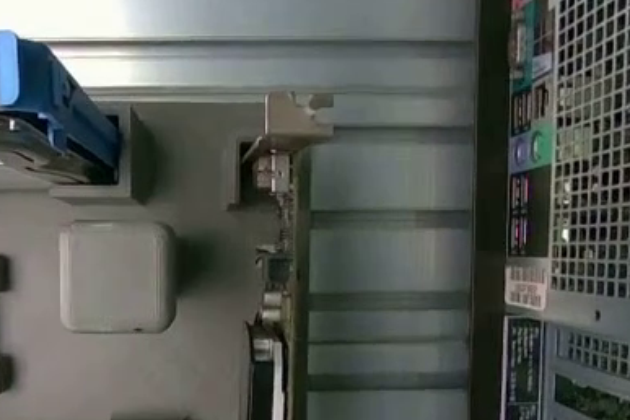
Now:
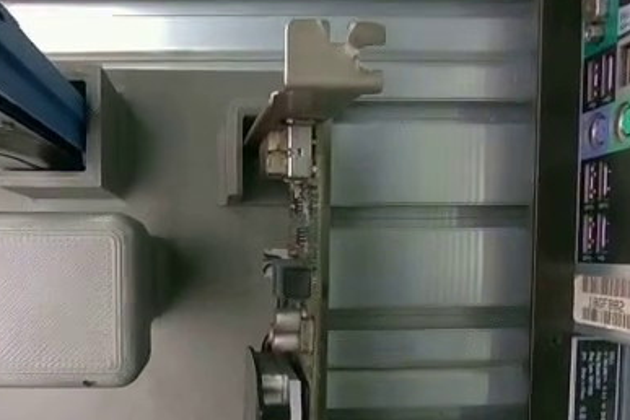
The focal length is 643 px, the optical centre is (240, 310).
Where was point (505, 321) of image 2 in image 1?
[452, 304]
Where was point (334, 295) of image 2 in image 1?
[314, 282]
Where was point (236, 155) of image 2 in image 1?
[235, 171]
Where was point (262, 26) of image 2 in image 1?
[258, 66]
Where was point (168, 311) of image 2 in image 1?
[182, 295]
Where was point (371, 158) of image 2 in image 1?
[344, 172]
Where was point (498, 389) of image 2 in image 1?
[447, 359]
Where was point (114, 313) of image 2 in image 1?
[155, 285]
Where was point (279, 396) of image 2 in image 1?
[266, 355]
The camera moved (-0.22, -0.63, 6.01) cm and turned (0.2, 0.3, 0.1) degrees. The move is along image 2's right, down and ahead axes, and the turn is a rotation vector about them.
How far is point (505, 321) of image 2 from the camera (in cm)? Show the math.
Match in image 1: (452, 304)
Lens distortion: small
Corrected for the turn = (452, 304) rotated by (-0.2, -0.3, -0.1) degrees = (448, 306)
Parallax in x = 448 − 505 = -57 px
Pixels from centre = 448 − 240 = 208 px
Depth = (focal length × move right − pixels from centre × move ahead) ÷ parallax = (643 × (-0.22) − 208 × 6.01) ÷ (-57) = (-141.46 − 1250.08) ÷ (-57) = -1391.54 ÷ (-57) = 24.4 cm
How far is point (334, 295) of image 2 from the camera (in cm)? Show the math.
Match in image 1: (314, 282)
Lens distortion: small
Corrected for the turn = (314, 282) rotated by (-0.2, -0.3, -0.1) degrees = (311, 284)
Parallax in x = 311 − 334 = -23 px
Pixels from centre = 311 − 240 = 71 px
Depth = (focal length × move right − pixels from centre × move ahead) ÷ parallax = (643 × (-0.22) − 71 × 6.01) ÷ (-23) = (-141.46 − 426.71) ÷ (-23) = -568.17 ÷ (-23) = 24.7 cm
